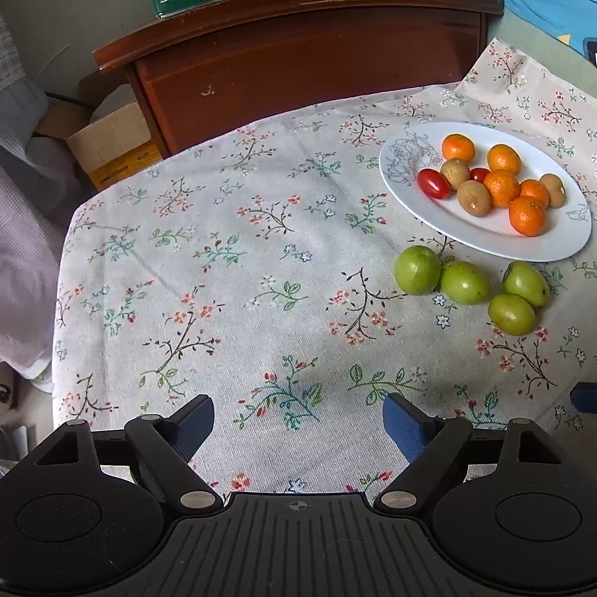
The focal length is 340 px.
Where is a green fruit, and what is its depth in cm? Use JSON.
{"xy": [417, 270], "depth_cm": 19.4}
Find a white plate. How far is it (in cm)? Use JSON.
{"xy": [414, 150], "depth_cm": 28.6}
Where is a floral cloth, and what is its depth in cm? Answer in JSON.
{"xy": [233, 272], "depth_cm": 24.6}
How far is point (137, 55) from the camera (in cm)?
23.0
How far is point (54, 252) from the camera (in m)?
0.412
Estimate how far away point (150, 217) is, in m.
0.300
